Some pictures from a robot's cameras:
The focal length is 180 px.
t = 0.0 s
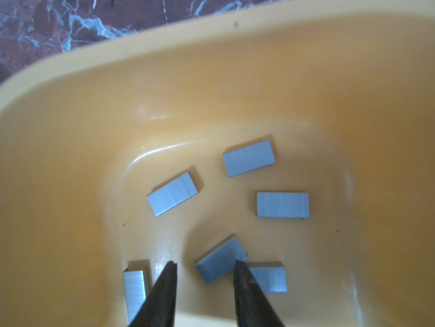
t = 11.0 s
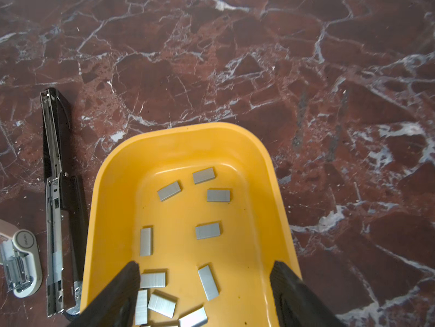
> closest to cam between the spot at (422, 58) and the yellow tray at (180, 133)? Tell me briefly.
The yellow tray at (180, 133).
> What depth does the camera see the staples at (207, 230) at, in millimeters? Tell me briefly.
About 203 mm.
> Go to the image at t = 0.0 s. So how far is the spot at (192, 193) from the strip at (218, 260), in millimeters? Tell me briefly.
Best guess: 37 mm.
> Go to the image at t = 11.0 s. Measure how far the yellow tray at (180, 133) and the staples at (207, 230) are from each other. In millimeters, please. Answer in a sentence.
I'd say 104 mm.
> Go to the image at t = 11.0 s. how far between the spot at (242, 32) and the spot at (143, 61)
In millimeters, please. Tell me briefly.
Close to 176 mm.
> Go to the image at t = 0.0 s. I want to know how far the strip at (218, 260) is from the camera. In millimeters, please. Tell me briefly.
Close to 101 mm.
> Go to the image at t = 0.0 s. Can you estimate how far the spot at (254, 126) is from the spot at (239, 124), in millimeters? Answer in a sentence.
I'd say 9 mm.
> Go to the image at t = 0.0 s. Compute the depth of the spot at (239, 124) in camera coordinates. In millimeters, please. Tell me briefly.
Roughly 103 mm.
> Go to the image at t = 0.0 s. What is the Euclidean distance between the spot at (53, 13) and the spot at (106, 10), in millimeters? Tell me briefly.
Approximately 37 mm.
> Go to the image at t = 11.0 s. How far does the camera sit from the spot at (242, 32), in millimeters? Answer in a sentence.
I'd say 318 mm.
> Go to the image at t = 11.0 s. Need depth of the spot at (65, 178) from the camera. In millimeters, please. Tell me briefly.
Estimated at 210 mm.
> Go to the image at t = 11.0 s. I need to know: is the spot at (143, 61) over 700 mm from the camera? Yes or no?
no
